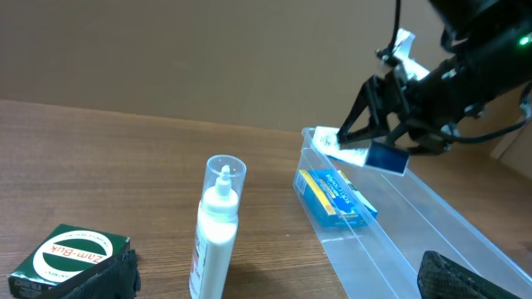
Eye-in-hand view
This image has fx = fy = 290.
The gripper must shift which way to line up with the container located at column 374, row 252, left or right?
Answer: right
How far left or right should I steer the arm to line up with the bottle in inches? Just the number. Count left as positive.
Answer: 1.8
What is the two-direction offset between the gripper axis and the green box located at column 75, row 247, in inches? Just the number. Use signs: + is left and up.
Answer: 7.1, -4.2
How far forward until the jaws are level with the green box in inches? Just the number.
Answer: 4.8
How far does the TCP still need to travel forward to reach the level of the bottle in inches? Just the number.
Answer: 4.0
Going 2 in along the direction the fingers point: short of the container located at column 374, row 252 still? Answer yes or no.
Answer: Yes.
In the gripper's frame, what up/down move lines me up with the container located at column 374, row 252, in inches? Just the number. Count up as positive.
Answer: -4.8
